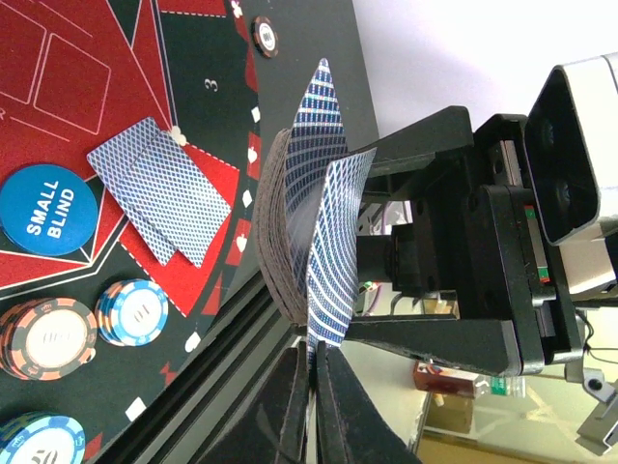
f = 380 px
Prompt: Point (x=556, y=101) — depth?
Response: ~9.7 centimeters

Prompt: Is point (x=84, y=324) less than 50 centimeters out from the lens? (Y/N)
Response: Y

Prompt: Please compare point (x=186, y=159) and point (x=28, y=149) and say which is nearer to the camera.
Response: point (x=28, y=149)

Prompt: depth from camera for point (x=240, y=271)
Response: ~33.9 centimeters

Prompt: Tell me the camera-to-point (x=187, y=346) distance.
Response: ~28.0 centimeters

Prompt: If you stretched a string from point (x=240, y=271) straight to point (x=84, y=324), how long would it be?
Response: ~15.2 centimeters

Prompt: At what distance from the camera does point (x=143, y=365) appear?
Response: ~24.7 centimeters

